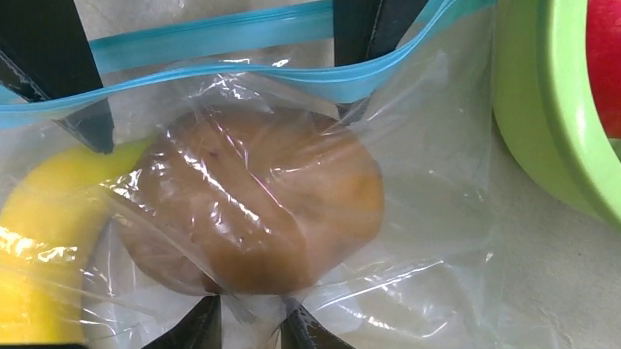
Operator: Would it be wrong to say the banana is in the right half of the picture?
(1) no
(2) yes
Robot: 2
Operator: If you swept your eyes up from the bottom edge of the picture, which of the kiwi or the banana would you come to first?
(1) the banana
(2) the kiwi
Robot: 1
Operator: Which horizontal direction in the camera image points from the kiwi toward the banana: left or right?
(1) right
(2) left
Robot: 2
